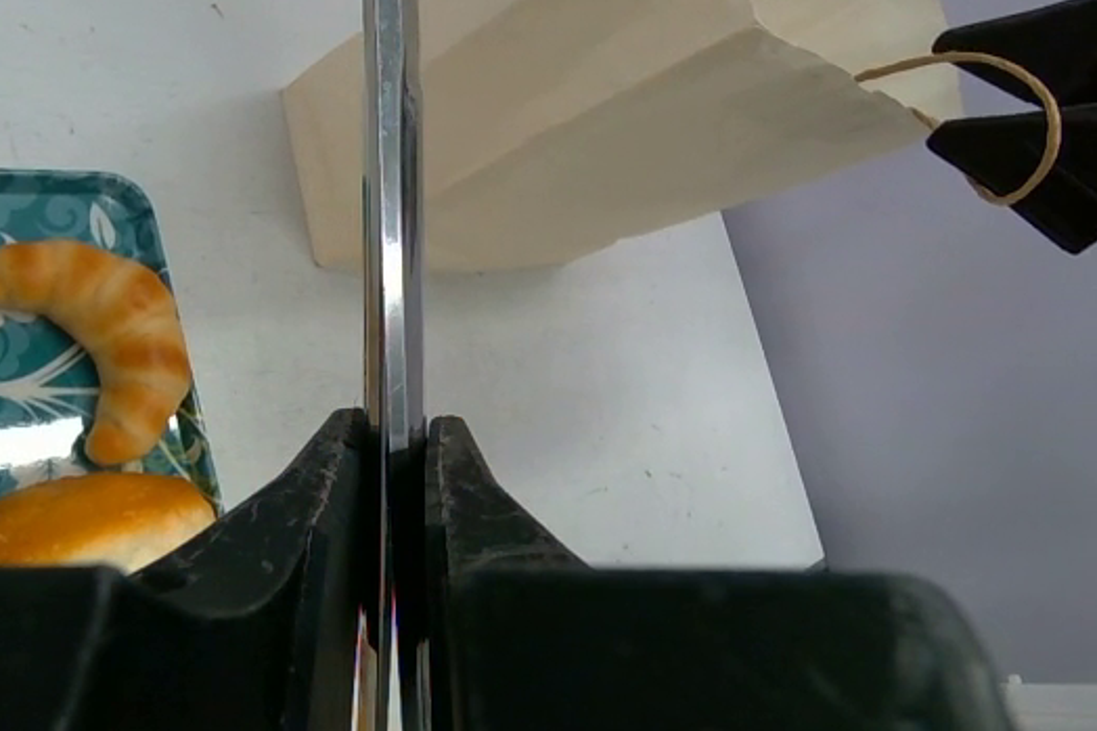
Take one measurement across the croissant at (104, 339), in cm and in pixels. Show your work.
Real size: about 10.7 cm
Opposite edges: (34, 241), (167, 427)
Apparent size = sqrt((167 - 34)^2 + (427 - 241)^2) = 229 px
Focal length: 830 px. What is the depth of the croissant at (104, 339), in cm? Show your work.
Distance from the camera = focal length * real size / apparent size = 830 * 10.7 / 229 = 38.8 cm
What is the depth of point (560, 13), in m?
0.346
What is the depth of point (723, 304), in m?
0.865
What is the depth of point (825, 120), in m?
0.424
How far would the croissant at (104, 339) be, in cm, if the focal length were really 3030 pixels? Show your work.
Distance from the camera = focal length * real size / apparent size = 3030 * 10.7 / 229 = 141.6 cm
